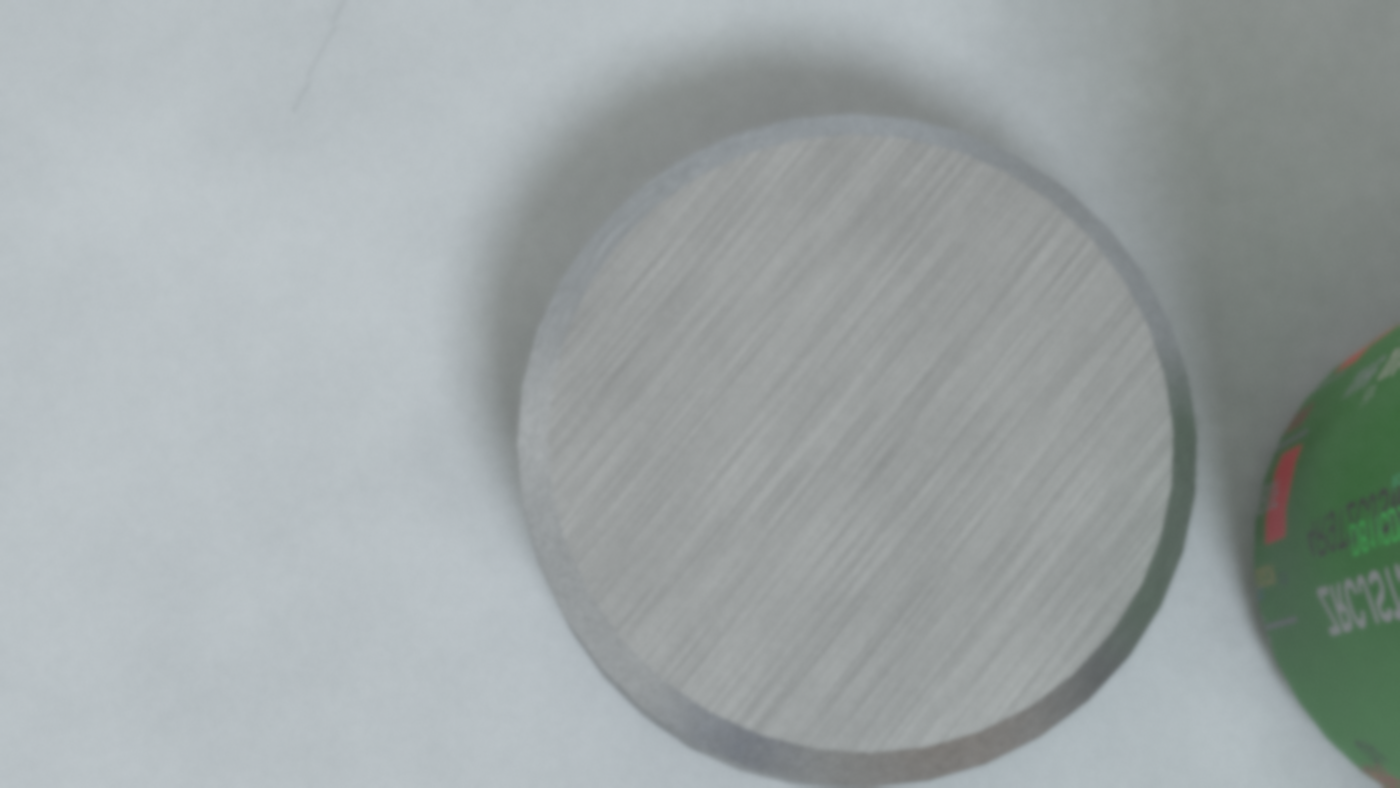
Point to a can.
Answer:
[856, 451]

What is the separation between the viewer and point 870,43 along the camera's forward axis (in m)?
0.312

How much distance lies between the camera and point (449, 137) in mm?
308

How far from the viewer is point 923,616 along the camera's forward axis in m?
0.262

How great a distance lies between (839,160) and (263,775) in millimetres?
113

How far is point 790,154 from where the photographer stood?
0.272 m

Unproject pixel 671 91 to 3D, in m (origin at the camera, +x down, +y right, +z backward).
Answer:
(-0.043, -0.004, -0.310)

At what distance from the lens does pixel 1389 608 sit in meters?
0.243

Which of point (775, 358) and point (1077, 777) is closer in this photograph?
point (775, 358)

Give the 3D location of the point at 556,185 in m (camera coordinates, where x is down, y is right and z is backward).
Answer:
(-0.030, -0.020, -0.307)

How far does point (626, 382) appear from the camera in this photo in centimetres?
26.6

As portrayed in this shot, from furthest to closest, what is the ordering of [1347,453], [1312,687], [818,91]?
[818,91] > [1312,687] > [1347,453]

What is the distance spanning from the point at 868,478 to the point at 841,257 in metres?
0.028

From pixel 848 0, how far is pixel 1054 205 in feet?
0.190

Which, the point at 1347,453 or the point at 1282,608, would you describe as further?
the point at 1282,608

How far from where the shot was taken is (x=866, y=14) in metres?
0.313

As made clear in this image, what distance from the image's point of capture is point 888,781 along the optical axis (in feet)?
0.858

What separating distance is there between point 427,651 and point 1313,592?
117 millimetres
